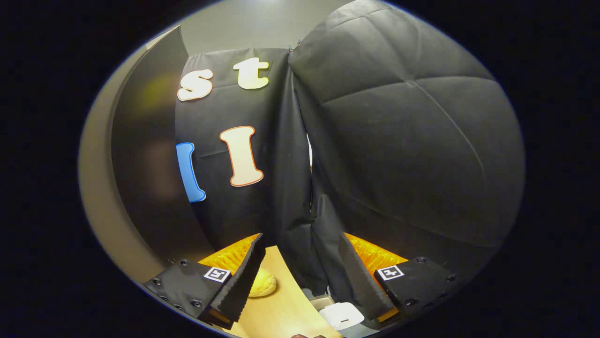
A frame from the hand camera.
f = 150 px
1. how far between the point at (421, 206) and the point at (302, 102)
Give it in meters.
0.694m
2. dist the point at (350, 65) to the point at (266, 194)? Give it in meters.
0.706m
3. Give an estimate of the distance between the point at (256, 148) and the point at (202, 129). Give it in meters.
0.286m
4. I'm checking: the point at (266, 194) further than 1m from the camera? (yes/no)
no
